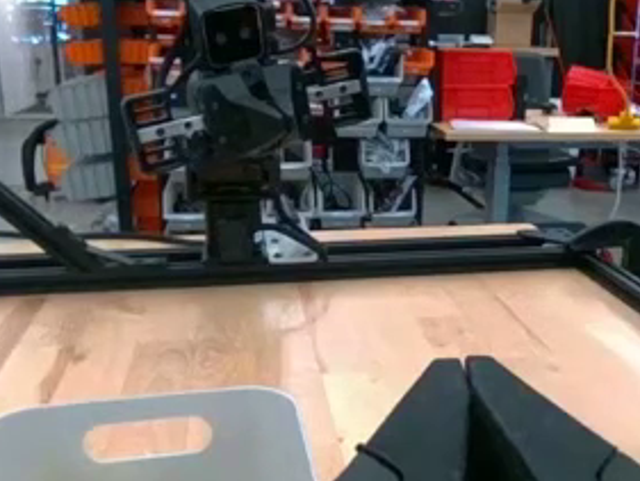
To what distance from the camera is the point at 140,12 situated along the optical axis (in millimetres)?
2374

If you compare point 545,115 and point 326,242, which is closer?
point 326,242

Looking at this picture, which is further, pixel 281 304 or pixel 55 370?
pixel 281 304

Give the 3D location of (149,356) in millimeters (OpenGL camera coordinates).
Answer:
(-125, -87, -559)

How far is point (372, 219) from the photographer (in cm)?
225.0

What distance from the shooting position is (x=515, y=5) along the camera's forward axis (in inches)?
150.25

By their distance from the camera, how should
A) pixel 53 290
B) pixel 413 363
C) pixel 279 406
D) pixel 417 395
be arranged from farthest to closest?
pixel 53 290, pixel 413 363, pixel 279 406, pixel 417 395

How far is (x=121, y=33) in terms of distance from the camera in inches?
94.16

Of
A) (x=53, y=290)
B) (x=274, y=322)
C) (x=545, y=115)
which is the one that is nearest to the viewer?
(x=274, y=322)

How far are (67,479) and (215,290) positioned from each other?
0.350 metres

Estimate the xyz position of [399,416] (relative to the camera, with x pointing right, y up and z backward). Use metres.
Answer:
(0.009, -0.020, -0.082)

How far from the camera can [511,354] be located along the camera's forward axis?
1.798 feet

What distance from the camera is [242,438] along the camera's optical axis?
0.344m

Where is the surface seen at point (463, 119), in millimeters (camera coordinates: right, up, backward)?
(460, 383, -2321)

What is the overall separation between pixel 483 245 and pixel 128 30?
1926 millimetres

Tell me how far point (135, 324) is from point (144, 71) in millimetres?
1951

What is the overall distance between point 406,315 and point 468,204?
2903 millimetres

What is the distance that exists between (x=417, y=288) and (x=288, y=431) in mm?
363

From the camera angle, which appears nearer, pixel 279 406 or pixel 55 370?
pixel 279 406

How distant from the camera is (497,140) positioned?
217.2 cm

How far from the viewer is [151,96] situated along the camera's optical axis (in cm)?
54.2

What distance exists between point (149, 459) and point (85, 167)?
96.32 inches

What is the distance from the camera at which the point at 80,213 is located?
109.18 inches
